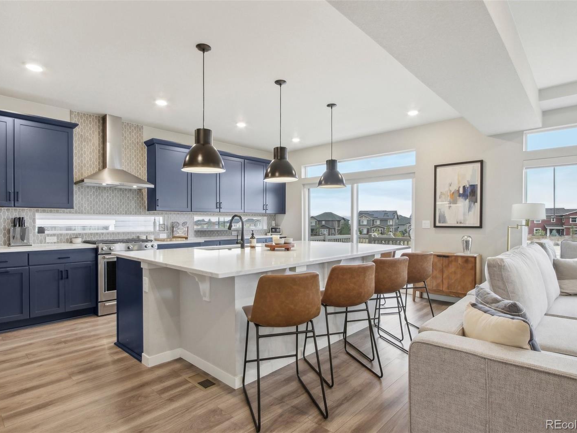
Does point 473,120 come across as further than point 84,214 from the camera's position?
No

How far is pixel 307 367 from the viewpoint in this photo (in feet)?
8.72

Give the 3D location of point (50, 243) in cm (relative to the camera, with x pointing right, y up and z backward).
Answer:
(-320, -36, -436)

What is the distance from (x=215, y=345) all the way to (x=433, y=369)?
1.63 meters

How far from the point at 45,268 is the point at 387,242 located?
5069 mm

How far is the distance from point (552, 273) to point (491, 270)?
1.57 metres

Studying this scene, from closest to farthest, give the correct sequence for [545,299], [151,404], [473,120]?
[151,404] < [545,299] < [473,120]

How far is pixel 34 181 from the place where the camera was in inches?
157

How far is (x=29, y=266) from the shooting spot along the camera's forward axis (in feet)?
12.2

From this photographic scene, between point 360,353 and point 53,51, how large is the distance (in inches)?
151

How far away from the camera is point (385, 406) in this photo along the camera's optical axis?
6.87 feet

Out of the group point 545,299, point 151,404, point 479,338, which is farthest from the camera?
point 545,299

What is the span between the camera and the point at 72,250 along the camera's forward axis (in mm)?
4004

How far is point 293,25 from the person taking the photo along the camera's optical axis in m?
2.55

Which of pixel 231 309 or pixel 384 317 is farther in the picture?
pixel 384 317

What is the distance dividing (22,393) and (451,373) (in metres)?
2.77

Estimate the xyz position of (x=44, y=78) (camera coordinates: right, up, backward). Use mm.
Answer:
(-2582, 1460, -3425)

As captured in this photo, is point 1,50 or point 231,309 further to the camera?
point 1,50

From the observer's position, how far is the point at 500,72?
8.64 ft

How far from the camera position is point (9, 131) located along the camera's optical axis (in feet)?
12.4

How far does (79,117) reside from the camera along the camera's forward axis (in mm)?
4558

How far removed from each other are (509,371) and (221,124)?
190 inches

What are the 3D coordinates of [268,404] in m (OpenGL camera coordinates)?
(-0.13, -1.22, -2.12)
